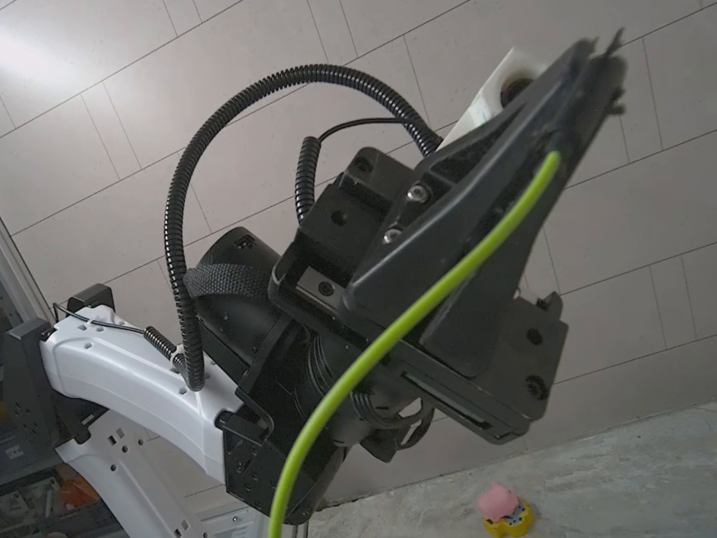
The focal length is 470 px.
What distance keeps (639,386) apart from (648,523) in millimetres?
251

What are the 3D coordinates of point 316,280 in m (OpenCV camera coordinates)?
(-0.018, 0.005, 0.184)

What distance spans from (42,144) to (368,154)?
661 millimetres

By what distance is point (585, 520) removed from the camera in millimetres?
572

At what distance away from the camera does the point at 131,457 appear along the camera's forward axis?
40.0 cm

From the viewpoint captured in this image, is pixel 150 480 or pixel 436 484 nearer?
pixel 150 480

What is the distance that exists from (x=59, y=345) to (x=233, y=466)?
169mm

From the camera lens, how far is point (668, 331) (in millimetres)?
746

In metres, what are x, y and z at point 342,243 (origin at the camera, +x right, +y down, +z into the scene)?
(-0.008, -0.009, 0.189)

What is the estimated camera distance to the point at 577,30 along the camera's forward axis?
64.7cm

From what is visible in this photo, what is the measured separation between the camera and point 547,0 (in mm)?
636

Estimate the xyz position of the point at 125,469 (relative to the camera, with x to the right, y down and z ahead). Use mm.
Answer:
(-217, 173, 389)

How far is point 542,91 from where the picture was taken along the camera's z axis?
0.12 m

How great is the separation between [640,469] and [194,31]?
0.76 meters

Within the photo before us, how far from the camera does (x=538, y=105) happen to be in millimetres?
123

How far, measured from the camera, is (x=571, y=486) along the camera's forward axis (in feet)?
2.05

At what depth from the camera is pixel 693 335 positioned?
74.8 centimetres

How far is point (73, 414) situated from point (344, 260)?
0.32 metres

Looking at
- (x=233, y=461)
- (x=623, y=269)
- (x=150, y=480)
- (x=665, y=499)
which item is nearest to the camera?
(x=233, y=461)

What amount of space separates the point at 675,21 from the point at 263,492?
0.69m

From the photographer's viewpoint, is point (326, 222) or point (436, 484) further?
point (436, 484)

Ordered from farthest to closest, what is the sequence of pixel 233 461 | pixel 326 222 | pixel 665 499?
pixel 665 499
pixel 233 461
pixel 326 222

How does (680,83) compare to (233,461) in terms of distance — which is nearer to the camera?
(233,461)
